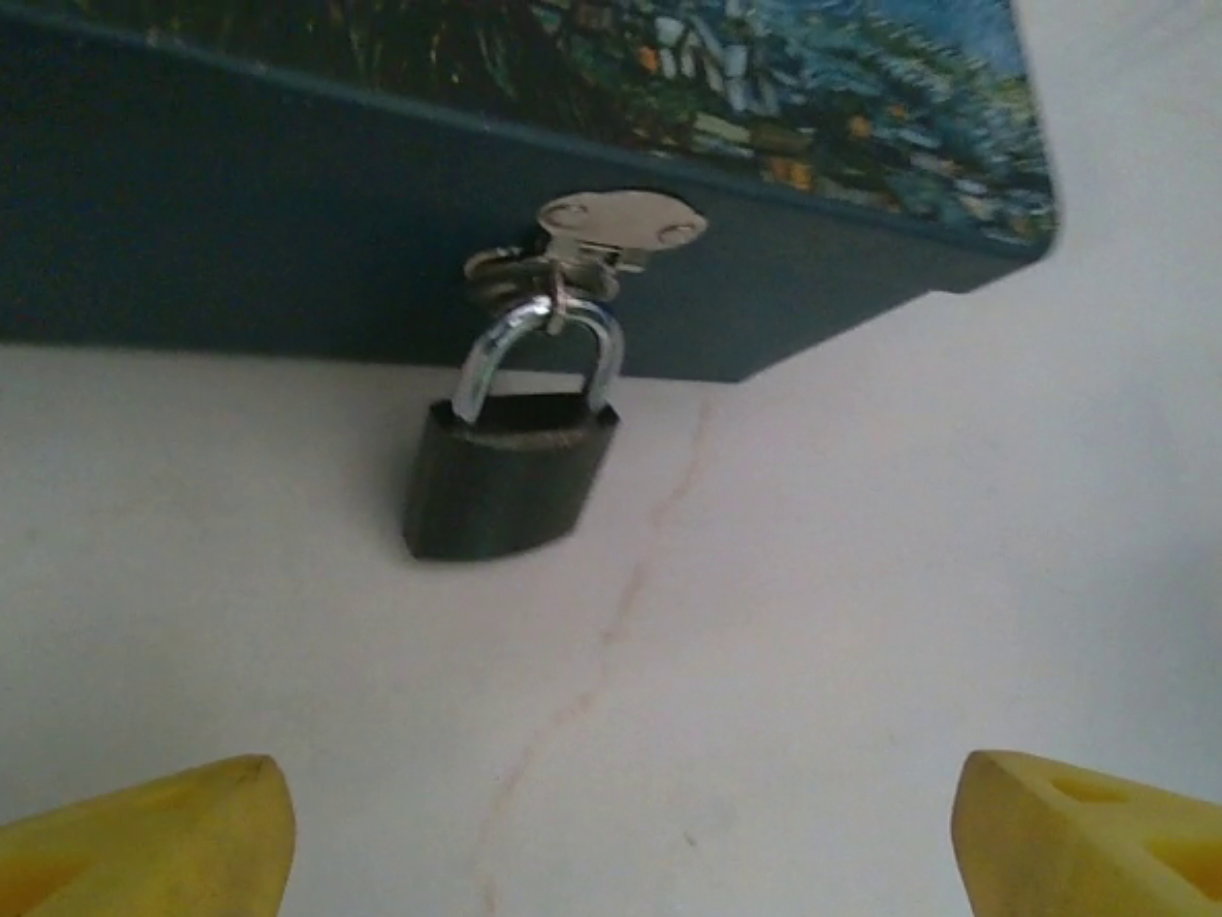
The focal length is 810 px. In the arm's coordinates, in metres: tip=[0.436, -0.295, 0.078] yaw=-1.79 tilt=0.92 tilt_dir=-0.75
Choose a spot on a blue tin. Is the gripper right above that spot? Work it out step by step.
Blue tin: at (256, 228)
Spot straight below the gripper: (449, 774)
Offset right in the picture ≈ -0.045 m
Offset up in the picture ≈ 0.062 m
Picture right, in the arm's axes = (cos(yaw), sin(yaw)) = (cos(-1.79), sin(-1.79)) = (-0.217, -0.976)
Picture up, in the arm's axes = (-sin(yaw), cos(yaw)) = (0.976, -0.217)
Move = offset right · picture right + offset up · picture up = -0.045 · (-0.217, -0.976) + 0.062 · (0.976, -0.217) = (0.070, 0.030) m
New position = tip + move = (0.436, -0.295) + (0.070, 0.030) = (0.506, -0.265) m
Length of the move = √(0.070² + 0.030²) = 0.076 m
Lined up (within 0.02 m)? 0.076 ≥ 0.02, so no
